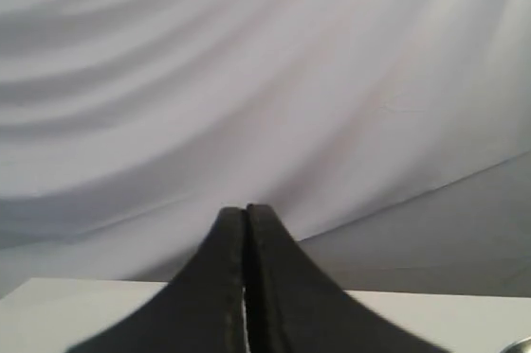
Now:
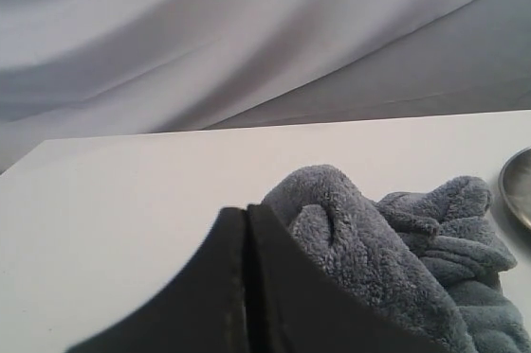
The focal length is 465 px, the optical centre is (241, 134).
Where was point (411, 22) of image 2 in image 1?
[403, 192]
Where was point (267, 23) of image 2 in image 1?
[266, 178]
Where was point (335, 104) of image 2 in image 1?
[327, 264]
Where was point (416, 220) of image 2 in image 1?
out of view
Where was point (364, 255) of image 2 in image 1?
out of view
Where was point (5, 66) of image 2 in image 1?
[6, 195]
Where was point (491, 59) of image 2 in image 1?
[481, 235]
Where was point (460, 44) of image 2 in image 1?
[450, 218]
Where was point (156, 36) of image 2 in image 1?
[159, 180]
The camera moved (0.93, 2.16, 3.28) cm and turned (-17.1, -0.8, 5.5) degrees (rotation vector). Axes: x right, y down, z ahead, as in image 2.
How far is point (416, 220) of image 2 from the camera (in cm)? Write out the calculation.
Match in image 1: out of view, so can't triangulate
Depth ≈ 34.8 cm
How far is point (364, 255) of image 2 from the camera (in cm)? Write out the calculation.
Match in image 1: out of view, so can't triangulate
Depth ≈ 25.7 cm
